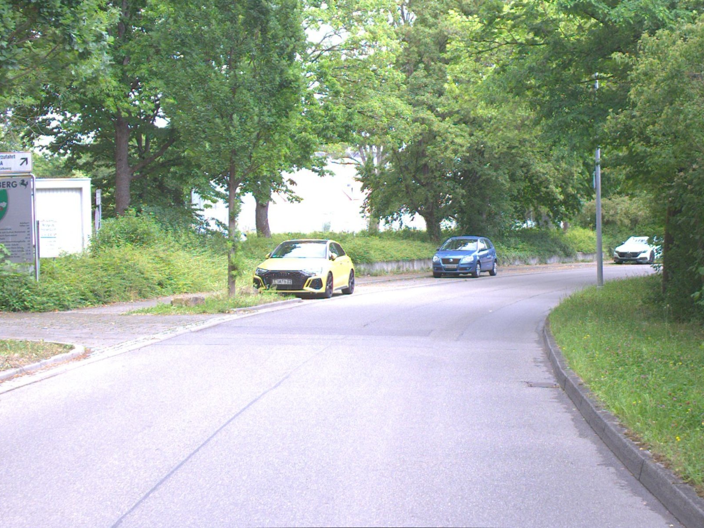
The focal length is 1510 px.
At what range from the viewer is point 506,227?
6522 cm

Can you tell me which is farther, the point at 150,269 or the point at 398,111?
the point at 398,111

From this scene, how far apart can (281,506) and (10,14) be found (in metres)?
8.92

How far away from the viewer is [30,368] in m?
16.4

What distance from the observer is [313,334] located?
78.3 feet

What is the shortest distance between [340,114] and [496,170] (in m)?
16.5

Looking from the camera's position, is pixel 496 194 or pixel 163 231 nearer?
pixel 163 231

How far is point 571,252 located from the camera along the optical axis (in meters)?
72.3

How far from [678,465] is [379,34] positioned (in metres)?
42.0

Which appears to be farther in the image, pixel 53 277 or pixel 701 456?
pixel 53 277

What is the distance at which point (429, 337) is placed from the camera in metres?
23.6

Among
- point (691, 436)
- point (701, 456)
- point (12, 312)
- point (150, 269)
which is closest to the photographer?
point (701, 456)

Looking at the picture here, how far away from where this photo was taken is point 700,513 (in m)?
7.90

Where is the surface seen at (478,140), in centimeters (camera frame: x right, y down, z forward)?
(485, -472, 5801)

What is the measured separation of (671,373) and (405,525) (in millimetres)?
6219

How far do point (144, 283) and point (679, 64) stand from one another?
18021mm

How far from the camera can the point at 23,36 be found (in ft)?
54.5

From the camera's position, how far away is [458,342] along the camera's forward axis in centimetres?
2265

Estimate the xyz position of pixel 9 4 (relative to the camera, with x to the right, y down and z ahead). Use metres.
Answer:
(-3.67, -2.76, 16.16)

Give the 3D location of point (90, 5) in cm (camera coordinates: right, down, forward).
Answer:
(-293, -288, 1696)

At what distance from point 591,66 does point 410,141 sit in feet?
101

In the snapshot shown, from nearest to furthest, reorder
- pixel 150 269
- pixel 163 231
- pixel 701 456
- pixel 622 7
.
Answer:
1. pixel 701 456
2. pixel 622 7
3. pixel 150 269
4. pixel 163 231

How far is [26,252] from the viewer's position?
30346 mm
